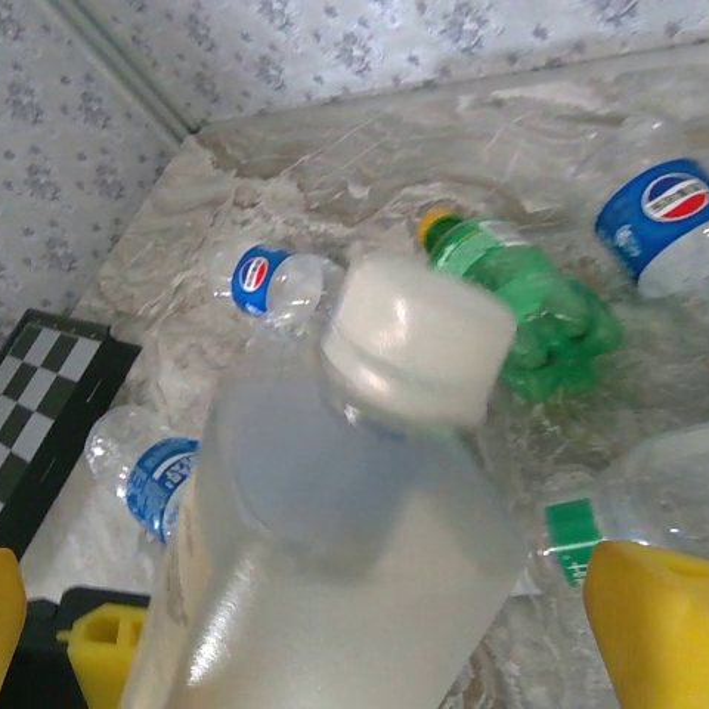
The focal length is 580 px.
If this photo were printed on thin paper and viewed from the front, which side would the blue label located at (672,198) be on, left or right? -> right
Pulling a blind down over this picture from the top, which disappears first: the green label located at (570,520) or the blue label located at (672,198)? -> the blue label
